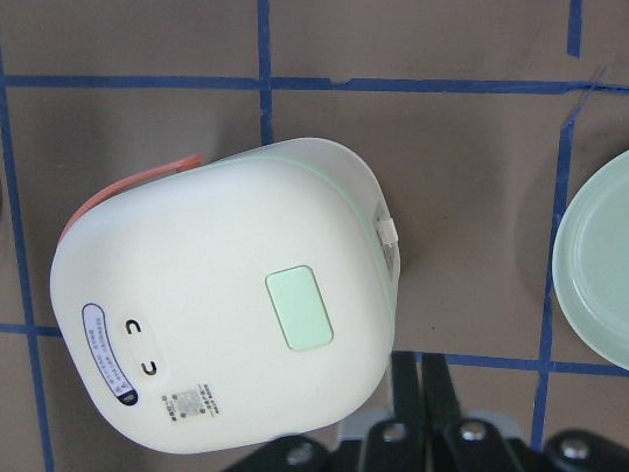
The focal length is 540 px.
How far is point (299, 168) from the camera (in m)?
0.29
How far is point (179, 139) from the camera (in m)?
0.47
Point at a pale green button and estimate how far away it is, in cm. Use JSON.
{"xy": [294, 291], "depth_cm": 28.0}
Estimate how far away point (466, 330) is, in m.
0.47
